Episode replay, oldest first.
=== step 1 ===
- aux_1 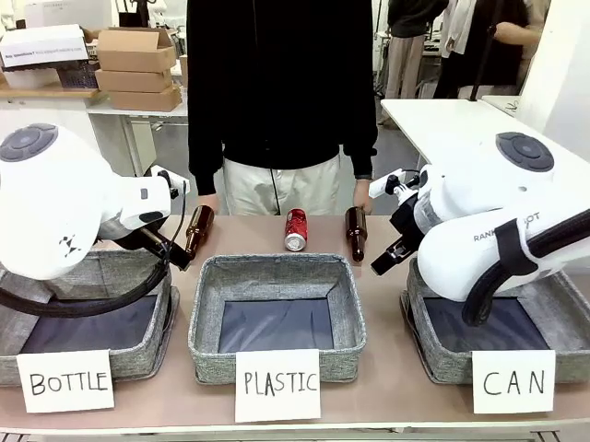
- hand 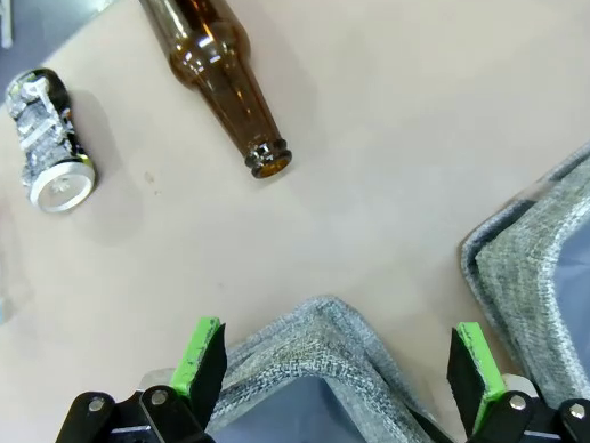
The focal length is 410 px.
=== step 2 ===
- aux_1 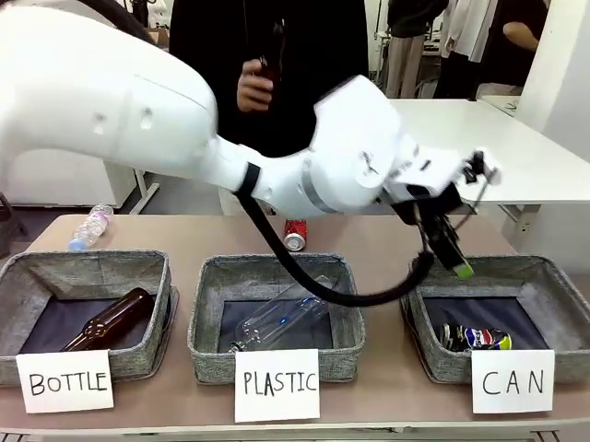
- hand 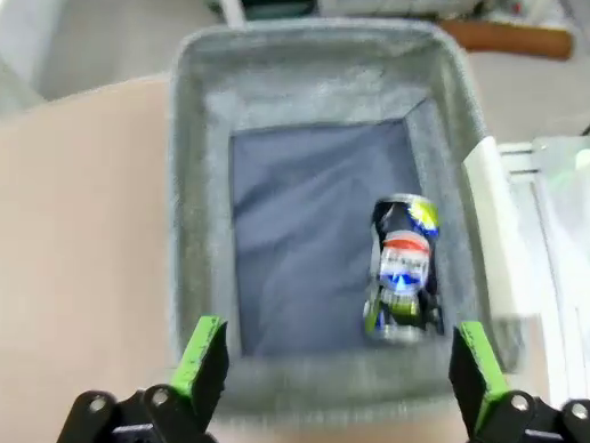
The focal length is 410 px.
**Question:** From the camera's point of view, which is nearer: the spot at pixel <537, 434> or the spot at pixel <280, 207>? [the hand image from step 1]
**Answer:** the spot at pixel <537, 434>

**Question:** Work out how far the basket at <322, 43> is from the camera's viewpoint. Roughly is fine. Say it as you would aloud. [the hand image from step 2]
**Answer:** thirty-one centimetres

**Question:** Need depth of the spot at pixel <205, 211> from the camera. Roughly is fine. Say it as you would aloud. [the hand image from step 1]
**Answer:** twenty-seven centimetres

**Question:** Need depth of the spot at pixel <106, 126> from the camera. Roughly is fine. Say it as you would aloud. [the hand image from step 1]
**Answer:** twenty-nine centimetres

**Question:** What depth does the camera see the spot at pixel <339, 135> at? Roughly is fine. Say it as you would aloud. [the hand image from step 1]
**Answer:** twenty-six centimetres

